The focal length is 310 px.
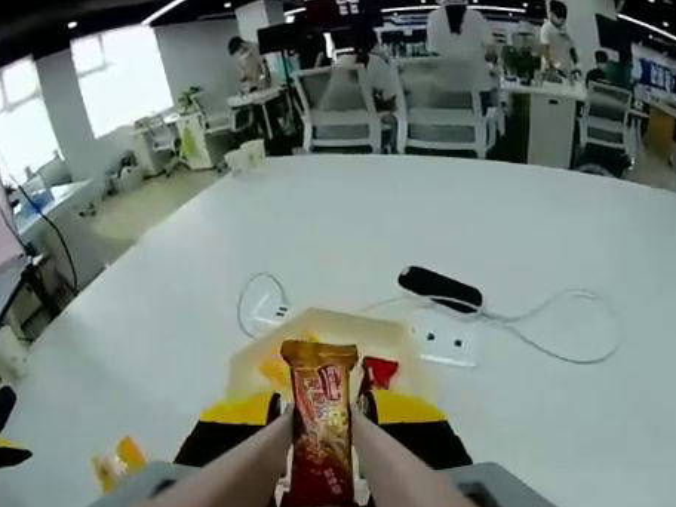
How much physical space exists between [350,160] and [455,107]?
37.91 inches

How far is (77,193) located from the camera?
1.472 m

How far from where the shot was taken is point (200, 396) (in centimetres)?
31.4

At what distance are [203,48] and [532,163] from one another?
19.187 ft

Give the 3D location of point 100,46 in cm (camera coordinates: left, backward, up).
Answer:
(367.1, -298.4, 322.6)

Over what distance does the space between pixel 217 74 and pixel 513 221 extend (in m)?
6.372

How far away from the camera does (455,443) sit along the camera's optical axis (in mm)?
70

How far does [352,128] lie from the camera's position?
176.4 centimetres

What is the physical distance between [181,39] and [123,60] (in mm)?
1268

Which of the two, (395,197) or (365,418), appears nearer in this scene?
(365,418)

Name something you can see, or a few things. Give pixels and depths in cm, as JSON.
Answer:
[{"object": "red-and-gold snack bar", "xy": [320, 445], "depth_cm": 10.5}]

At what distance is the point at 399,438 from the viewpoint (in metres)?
0.078

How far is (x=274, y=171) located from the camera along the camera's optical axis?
87.9cm

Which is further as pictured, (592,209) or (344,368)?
(592,209)

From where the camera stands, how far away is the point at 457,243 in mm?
479

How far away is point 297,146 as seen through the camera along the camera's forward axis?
11.382 feet

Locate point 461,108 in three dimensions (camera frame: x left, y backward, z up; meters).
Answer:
(-0.653, -1.417, 0.746)

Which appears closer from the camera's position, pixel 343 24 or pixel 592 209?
pixel 592 209
